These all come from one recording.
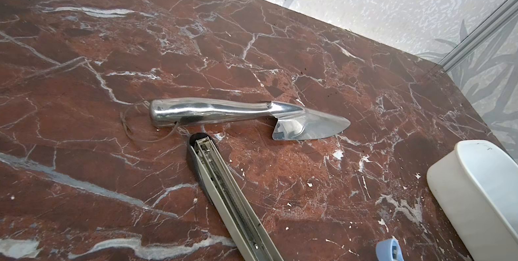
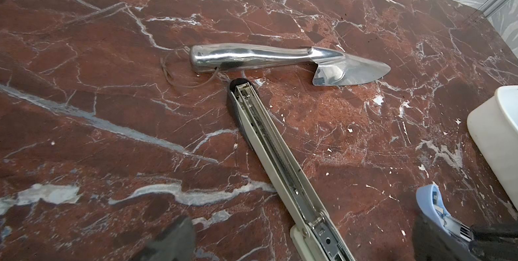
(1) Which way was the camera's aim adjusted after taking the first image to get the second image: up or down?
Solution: down
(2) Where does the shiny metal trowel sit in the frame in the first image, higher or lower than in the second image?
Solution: lower
